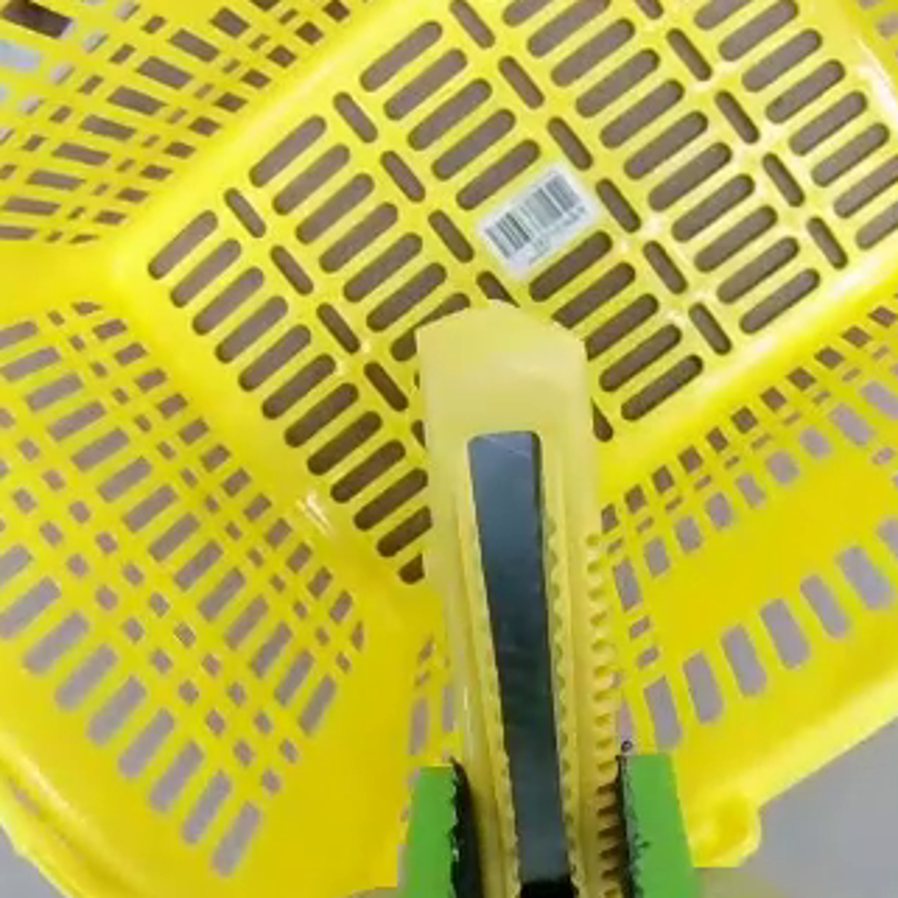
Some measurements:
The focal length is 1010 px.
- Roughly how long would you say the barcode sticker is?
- 3.7 cm
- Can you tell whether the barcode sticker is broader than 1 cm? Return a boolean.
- true
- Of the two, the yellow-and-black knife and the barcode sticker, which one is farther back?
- the barcode sticker
